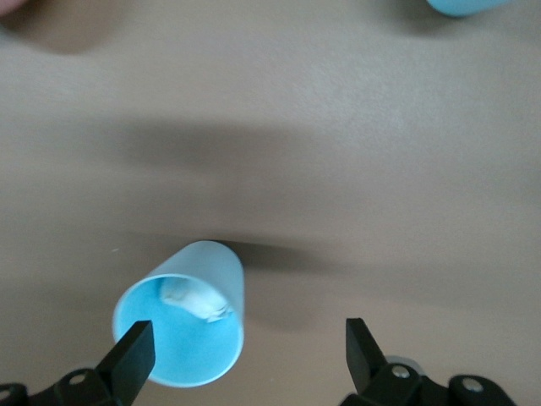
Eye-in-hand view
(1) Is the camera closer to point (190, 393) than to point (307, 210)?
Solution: No
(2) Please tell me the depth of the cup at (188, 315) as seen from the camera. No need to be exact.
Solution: 252 mm, roughly.
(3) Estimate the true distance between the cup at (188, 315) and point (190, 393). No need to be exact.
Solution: Just about 105 mm.
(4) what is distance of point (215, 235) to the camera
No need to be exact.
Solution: It's roughly 260 mm from the lens.
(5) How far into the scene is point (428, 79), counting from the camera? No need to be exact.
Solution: 223 mm.
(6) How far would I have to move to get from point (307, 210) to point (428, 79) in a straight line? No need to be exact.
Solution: I get 124 mm.
